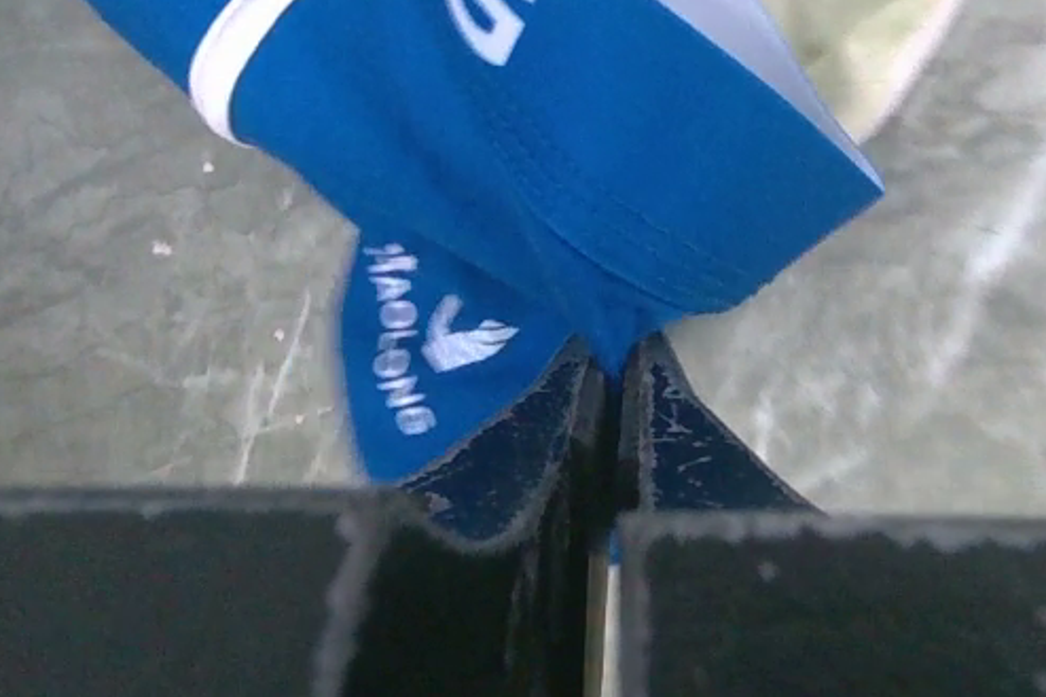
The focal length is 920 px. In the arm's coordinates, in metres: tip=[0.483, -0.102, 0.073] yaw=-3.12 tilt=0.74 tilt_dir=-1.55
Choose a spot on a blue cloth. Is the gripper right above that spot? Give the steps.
Blue cloth: pixel (581, 181)
Spot straight below the gripper: (636, 261)
Offset right in the image ≈ -0.008 m
Offset up in the image ≈ 0.024 m
Image right, in the arm's axes = (cos(yaw), sin(yaw)) = (cos(-3.12), sin(-3.12)) = (-1.000, -0.022)
Image up, in the arm's axes = (-sin(yaw), cos(yaw)) = (0.022, -1.000)
Move = offset right × image right + offset up × image up = -0.008 × (-1.000, -0.022) + 0.024 × (0.022, -1.000) = (0.009, -0.024) m
Target = tip + move = (0.483, -0.102) + (0.009, -0.024) = (0.492, -0.126) m
Length of the move = √(0.009² + (-0.024)²) = 0.026 m
Lined up (within 0.02 m)? 0.026 ≥ 0.02, so no
